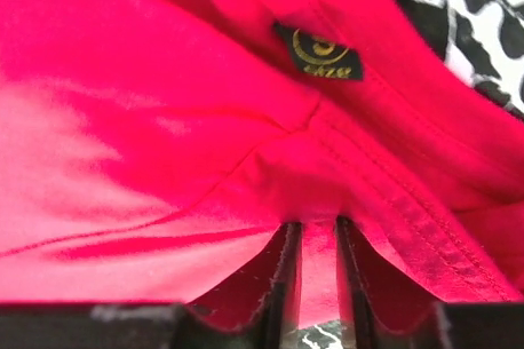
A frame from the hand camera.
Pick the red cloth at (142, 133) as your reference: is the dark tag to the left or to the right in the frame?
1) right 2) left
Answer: 1) right
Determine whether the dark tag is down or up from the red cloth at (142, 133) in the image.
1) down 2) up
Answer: 2) up
